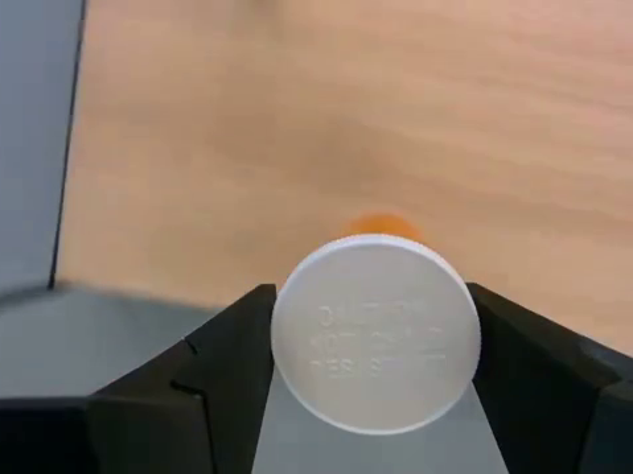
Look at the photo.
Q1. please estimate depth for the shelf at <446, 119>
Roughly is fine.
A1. 18 cm

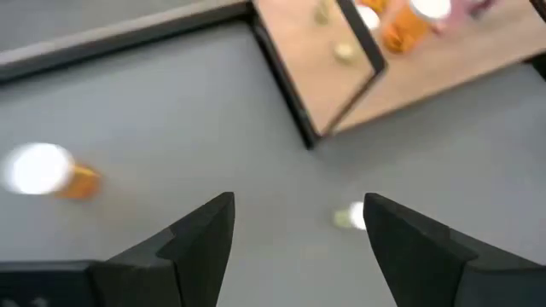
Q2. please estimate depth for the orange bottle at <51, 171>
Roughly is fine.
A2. 23 cm

